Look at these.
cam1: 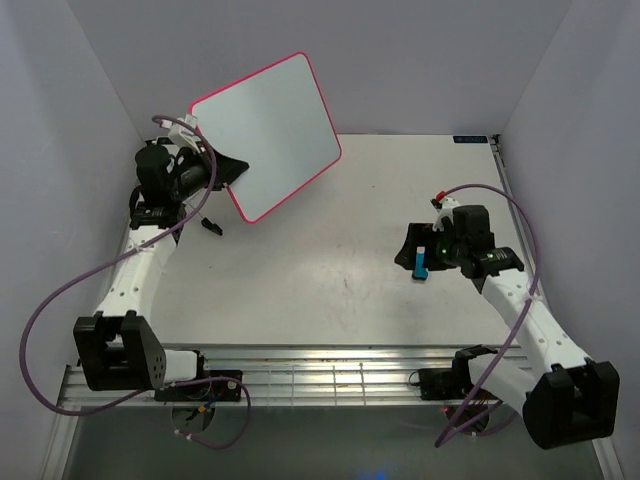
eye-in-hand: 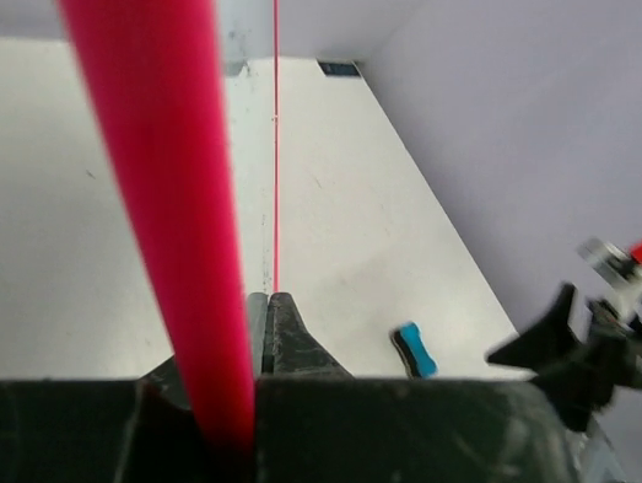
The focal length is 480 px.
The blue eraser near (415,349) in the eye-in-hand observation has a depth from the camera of 625 millimeters.
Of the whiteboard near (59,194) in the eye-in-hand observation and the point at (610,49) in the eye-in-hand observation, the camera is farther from the point at (610,49) in the eye-in-hand observation.
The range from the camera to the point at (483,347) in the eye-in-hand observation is 764 millimeters.
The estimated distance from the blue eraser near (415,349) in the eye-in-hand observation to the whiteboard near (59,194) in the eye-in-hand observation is 451 millimeters.
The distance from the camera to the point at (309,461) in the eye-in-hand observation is 31 millimeters.
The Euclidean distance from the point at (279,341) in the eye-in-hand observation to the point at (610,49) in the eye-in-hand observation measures 809 millimeters.
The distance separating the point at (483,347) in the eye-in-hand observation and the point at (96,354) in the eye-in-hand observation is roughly 580 millimeters.
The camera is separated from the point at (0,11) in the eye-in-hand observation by 450 millimeters.
